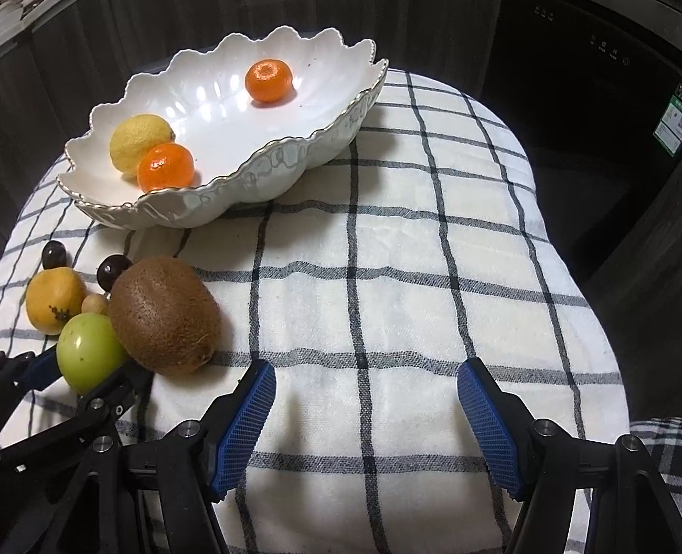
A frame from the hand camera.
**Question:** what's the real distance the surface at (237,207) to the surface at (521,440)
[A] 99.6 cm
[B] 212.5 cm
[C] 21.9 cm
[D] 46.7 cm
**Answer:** C

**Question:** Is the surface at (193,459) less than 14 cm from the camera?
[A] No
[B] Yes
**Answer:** B

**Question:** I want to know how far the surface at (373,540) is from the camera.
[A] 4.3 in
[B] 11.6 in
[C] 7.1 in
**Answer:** A

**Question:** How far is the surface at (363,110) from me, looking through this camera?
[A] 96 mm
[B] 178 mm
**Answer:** B

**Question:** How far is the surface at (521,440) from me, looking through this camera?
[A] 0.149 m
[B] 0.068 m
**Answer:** B

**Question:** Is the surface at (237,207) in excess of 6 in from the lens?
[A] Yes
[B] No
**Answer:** A

